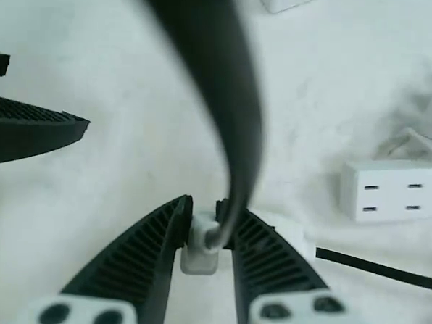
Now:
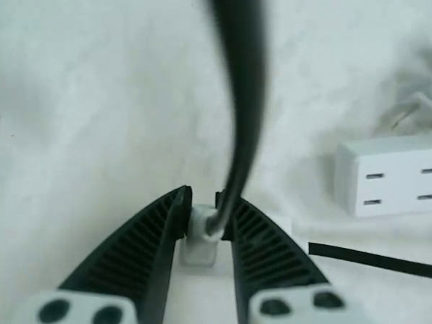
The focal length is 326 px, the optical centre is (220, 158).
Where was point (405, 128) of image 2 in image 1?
[399, 155]
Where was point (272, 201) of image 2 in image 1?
[288, 209]
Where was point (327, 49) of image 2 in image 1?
[336, 90]
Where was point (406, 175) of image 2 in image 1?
[397, 189]
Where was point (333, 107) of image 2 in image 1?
[339, 136]
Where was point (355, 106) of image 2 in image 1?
[358, 136]
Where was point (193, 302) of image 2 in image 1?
[220, 287]
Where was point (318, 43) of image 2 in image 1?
[328, 85]
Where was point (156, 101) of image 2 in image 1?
[195, 124]
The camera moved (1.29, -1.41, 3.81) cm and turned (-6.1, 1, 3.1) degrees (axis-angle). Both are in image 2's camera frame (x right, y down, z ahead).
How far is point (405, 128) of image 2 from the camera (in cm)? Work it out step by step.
In image 1: (399, 155)
Lens distortion: small
Without the rotation = (399, 155) rotated by (6.1, -1, -3.1) degrees = (392, 111)
Shift in y = 111 - 128 = -17 px
Pixels from centre = 111 - 158 = -47 px
Depth = (focal length * move down - pixels from centre * move ahead) / shift = (326 * (-1.41) - (-47) * 3.81) / (-17) = (-459.66 - (-179.07)) / (-17) = -280.59 / (-17) = 16.5 cm
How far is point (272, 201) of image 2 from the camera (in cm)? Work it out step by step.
In image 1: (288, 209)
Lens distortion: small
Without the rotation = (288, 209) rotated by (6.1, -1, -3.1) degrees = (283, 170)
Shift in y = 170 - 201 = -31 px
Pixels from centre = 170 - 158 = 12 px
Depth = (focal length * move down - pixels from centre * move ahead) / shift = (326 * (-1.41) - 12 * 3.81) / (-31) = (-459.66 - 45.72) / (-31) = -505.38 / (-31) = 16.3 cm
